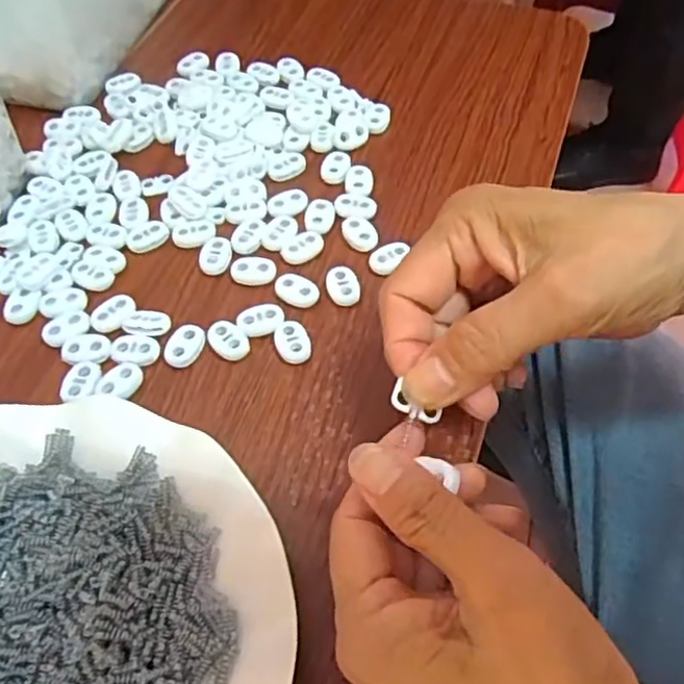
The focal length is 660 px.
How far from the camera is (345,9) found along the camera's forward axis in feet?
1.522

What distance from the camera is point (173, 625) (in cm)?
23.0

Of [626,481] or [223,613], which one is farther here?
[626,481]

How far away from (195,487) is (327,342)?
95 mm

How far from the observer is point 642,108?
3.201ft

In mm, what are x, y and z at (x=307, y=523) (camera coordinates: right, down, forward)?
(-14, 72, 264)

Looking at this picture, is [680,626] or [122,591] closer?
[122,591]

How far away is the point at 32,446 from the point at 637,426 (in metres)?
0.336

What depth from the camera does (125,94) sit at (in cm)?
41.3

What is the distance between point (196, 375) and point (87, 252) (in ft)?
0.312

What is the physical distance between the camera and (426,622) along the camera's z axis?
7.41 inches

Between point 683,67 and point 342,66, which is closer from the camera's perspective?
point 342,66

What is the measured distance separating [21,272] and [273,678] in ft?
0.771

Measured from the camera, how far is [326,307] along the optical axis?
0.325 m

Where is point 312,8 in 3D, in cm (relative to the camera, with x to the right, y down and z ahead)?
(-2.1, -23.5, 46.9)

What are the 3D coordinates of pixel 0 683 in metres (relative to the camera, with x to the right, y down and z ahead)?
(-0.113, 0.113, 0.218)

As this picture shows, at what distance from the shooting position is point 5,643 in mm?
225

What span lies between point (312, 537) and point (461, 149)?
239mm

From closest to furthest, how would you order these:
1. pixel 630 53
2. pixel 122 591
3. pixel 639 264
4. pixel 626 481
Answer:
pixel 639 264, pixel 122 591, pixel 626 481, pixel 630 53

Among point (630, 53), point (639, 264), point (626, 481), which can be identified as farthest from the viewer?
point (630, 53)

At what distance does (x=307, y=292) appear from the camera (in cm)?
32.3

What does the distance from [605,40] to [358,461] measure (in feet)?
4.200

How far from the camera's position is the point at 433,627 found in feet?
0.613
